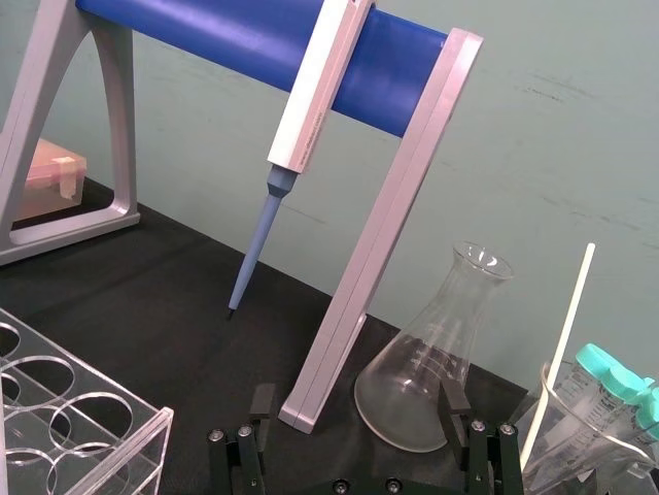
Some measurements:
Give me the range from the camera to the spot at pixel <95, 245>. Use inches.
15.5 in

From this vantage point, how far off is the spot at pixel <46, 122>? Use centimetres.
87.3 cm

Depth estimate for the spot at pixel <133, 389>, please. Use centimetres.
27.2 cm

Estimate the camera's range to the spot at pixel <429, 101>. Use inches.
9.5 in

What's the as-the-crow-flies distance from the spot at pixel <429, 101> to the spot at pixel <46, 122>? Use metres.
0.950 m

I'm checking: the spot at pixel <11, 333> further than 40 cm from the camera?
no

